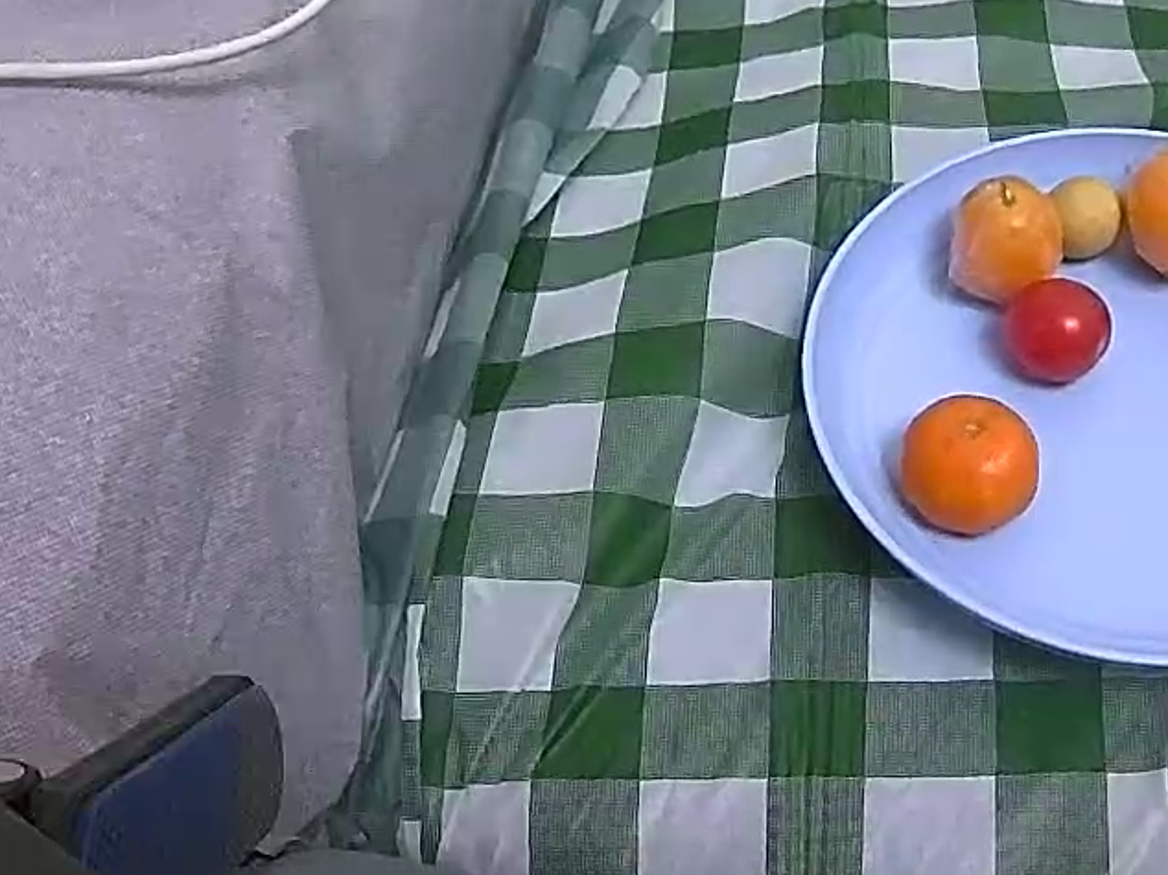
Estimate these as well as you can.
[request] Does the orange fruit at column 971, row 455 surpass 7.7 cm in width? Yes or no?
[reply] no
[request] Next, the distance between the blue plate at column 1144, row 557 and the orange fruit at column 971, row 455.
[reply] approximately 6 cm
